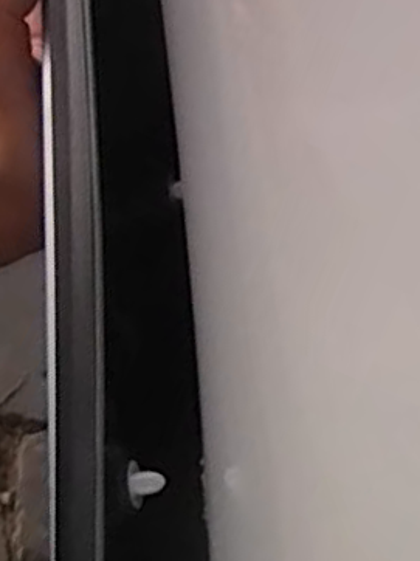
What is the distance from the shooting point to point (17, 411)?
0.720 meters

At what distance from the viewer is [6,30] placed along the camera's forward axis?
0.365 m

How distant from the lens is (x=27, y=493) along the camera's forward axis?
2.298ft

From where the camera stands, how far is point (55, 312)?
31.3 centimetres

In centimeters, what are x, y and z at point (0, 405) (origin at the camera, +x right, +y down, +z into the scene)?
(-16.7, 10.0, 71.9)

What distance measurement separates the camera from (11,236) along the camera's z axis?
1.308 ft

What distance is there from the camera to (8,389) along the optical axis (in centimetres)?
72.3

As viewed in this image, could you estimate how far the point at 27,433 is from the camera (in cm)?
71.6

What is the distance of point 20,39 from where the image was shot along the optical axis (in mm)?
369

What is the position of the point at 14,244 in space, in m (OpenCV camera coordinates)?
(-0.087, -0.016, 0.403)

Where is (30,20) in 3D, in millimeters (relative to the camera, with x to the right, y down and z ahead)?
(-73, -105, 369)

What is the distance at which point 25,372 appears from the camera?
72.7 centimetres
